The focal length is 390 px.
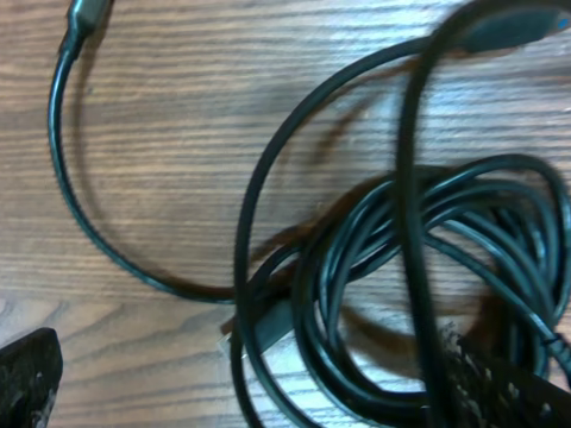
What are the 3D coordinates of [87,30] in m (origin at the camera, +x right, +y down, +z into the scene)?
(-0.076, -0.071, 0.142)

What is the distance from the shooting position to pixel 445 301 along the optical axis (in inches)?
6.22

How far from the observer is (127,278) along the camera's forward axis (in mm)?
174

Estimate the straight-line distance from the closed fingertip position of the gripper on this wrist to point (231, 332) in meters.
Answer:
0.079

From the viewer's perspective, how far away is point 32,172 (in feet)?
0.554

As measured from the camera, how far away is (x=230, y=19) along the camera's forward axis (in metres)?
0.146

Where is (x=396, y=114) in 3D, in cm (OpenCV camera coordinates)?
(4.1, -3.7, 14.6)

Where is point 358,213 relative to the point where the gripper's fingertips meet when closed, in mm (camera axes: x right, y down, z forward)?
(33, -34, 40)

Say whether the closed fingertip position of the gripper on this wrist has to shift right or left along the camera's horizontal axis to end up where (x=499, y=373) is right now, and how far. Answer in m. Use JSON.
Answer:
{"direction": "right", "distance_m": 0.049}

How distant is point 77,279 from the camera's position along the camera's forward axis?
0.177 metres

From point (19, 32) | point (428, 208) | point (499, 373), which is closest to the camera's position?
point (499, 373)

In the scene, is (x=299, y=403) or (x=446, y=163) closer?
(x=446, y=163)

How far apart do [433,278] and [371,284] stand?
2.4 centimetres

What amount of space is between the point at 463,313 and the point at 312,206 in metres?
0.073

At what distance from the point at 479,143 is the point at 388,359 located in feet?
0.306

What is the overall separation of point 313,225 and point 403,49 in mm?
72

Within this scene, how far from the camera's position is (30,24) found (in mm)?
155

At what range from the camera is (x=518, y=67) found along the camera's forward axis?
13.8cm

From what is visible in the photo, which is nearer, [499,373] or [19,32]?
[499,373]

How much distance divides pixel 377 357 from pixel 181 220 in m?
0.102

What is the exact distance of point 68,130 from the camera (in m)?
0.163

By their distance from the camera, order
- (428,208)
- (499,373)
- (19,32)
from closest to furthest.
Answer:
(499,373) → (428,208) → (19,32)

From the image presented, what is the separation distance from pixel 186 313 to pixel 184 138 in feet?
0.257

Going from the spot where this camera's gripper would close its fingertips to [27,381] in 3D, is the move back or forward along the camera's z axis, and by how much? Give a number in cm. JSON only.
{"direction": "back", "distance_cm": 1.8}

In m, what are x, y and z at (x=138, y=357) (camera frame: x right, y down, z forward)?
(-0.071, 0.069, 0.181)

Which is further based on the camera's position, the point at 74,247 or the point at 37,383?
the point at 74,247

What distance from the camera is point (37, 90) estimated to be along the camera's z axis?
6.33 inches
